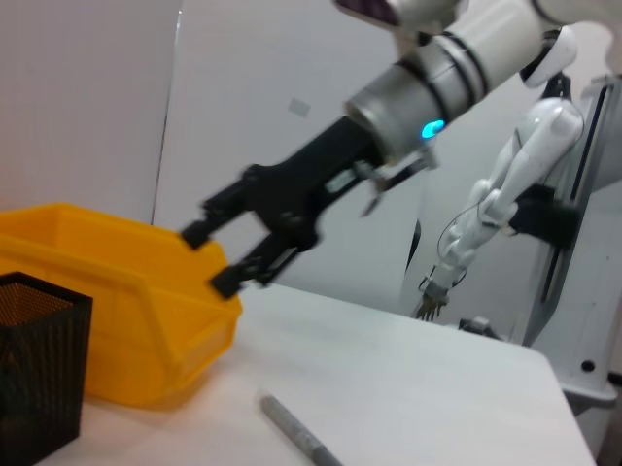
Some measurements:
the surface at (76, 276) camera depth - 18.3 in
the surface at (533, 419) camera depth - 23.8 in
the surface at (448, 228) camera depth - 83.7 in
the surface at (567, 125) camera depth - 72.7 in
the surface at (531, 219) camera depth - 78.8 in
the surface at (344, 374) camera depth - 24.5 in
